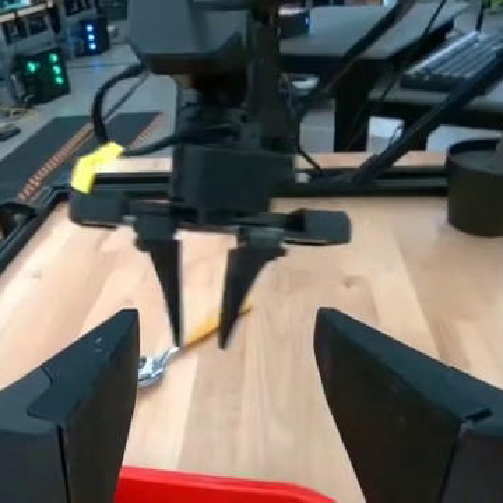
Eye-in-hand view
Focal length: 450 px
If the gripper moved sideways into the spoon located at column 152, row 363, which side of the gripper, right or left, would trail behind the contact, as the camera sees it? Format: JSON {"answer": "right"}
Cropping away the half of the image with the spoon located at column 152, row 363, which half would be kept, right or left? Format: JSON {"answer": "right"}
